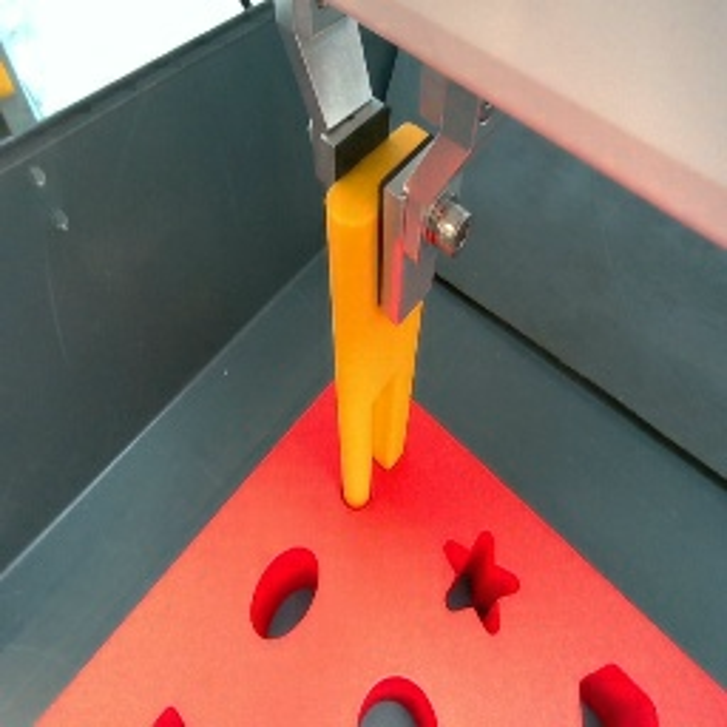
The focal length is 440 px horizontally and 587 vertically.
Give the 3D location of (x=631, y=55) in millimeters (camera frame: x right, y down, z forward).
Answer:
(37, -31, 59)

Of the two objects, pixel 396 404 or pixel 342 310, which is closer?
pixel 342 310

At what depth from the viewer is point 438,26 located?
7.5cm

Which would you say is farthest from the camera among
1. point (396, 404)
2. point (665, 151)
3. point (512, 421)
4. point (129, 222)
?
point (512, 421)

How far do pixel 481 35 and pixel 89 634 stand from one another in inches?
11.36

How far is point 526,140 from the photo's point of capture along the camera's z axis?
342 mm

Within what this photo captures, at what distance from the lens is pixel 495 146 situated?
0.353m

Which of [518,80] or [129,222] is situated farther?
[129,222]

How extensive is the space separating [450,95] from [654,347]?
281 millimetres

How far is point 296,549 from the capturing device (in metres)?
0.223

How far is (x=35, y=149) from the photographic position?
0.741ft

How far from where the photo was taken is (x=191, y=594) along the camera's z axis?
21.0cm

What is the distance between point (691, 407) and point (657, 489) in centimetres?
4.9

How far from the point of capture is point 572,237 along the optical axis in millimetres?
330

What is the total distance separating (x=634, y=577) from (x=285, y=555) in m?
0.212

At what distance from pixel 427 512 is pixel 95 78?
30.9 cm

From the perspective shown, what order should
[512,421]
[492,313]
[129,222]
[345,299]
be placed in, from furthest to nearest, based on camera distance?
[492,313], [512,421], [129,222], [345,299]

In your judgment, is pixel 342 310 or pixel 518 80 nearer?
pixel 518 80

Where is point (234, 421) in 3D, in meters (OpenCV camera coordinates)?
(-0.086, 0.031, 0.316)

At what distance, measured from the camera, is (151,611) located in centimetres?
20.6

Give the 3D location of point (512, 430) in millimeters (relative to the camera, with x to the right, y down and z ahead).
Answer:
(112, 36, 316)

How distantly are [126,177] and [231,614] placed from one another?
0.641 feet

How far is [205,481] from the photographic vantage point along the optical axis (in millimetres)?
293
